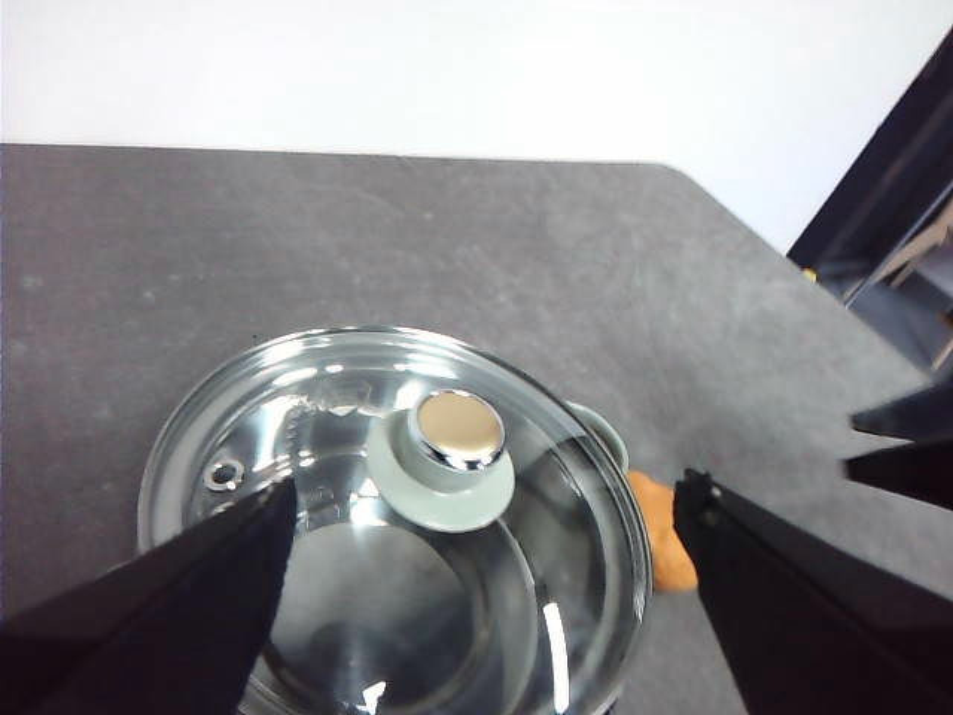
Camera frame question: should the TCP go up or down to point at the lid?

Down.

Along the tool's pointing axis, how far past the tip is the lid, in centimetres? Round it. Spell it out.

Twenty-five centimetres.

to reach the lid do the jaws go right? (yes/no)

No.

